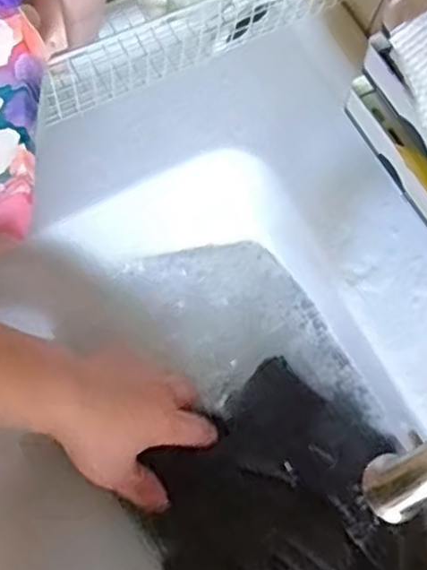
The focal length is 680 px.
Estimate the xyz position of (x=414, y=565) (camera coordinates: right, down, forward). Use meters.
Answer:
(0.140, 0.189, 0.523)

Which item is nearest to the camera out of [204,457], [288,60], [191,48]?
[191,48]

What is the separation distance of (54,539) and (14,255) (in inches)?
7.48

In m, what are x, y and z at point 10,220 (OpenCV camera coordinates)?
(-0.139, -0.045, 0.464)

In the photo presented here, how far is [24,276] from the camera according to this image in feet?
1.701

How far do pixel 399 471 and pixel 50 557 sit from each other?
0.804 feet

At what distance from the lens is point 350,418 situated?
532 mm

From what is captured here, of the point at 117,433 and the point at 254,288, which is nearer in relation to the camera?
the point at 117,433

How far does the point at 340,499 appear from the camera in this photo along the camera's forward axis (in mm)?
523

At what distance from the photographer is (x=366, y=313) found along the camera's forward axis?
1.649ft

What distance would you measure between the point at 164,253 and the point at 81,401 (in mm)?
158

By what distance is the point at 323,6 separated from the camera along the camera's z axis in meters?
0.457

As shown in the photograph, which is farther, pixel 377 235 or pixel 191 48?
pixel 377 235

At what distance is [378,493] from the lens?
38.0cm

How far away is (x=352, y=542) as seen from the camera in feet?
1.721

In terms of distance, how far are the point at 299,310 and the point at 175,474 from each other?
0.153 metres

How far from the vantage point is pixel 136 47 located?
415 millimetres

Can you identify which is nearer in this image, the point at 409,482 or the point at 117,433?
the point at 409,482

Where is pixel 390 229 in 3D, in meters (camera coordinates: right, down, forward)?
(0.132, -0.043, 0.512)

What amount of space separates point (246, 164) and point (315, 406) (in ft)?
0.626

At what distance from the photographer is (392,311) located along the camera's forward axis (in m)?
0.503

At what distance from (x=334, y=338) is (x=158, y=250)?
0.154 meters

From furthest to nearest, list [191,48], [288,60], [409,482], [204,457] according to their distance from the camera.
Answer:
[204,457] → [288,60] → [191,48] → [409,482]
